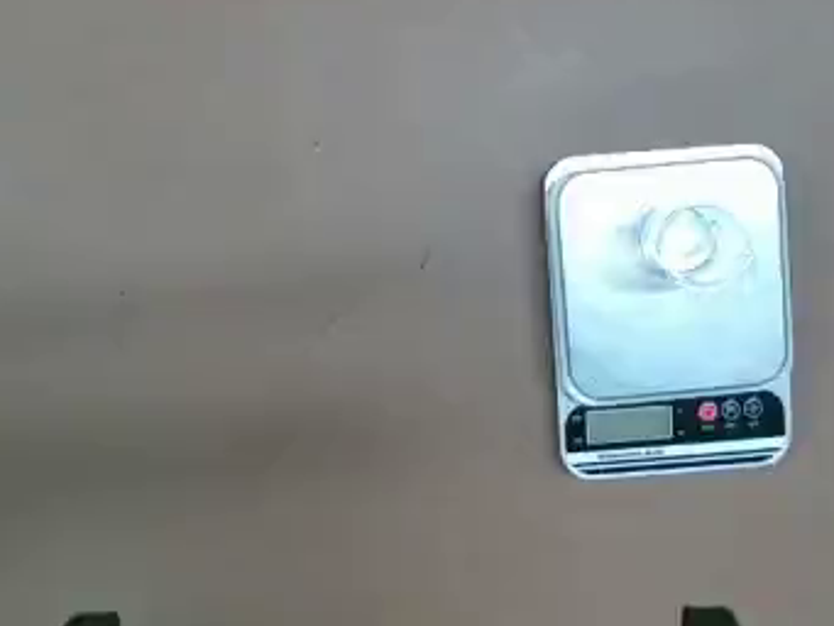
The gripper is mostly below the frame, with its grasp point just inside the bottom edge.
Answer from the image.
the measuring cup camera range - 56.7 cm
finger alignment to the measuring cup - 13.7 cm to the right, then 3.2 cm up
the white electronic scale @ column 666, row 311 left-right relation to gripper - Right
